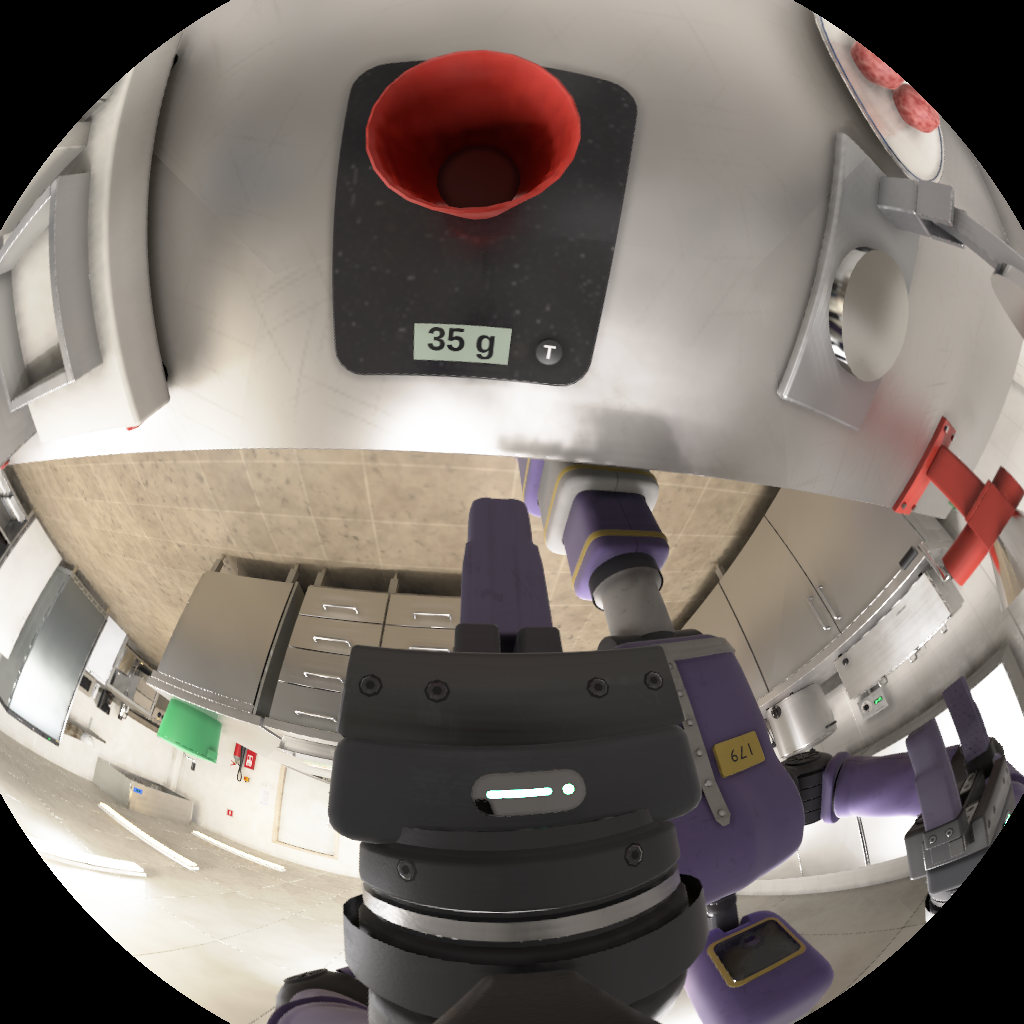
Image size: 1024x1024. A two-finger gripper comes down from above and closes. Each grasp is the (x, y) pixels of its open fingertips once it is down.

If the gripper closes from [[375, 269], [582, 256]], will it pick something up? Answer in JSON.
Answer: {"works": false, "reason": "slips"}

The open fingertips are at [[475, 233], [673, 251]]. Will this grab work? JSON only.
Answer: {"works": false, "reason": "finger_hits_object"}

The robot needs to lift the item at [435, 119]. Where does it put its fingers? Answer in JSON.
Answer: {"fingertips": [[363, 134], [585, 121]]}

